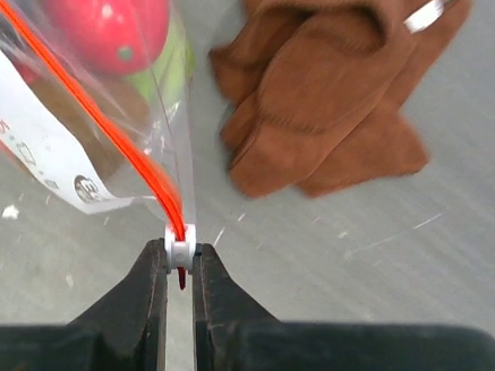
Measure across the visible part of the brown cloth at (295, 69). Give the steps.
Actual size ≈ 15.9 cm
Endpoints: (217, 48), (404, 100)
Apparent size = sqrt((404 - 217)^2 + (100 - 48)^2) = 194 px
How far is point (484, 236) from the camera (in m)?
0.387
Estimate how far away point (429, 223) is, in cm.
37.8
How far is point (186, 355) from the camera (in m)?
0.334
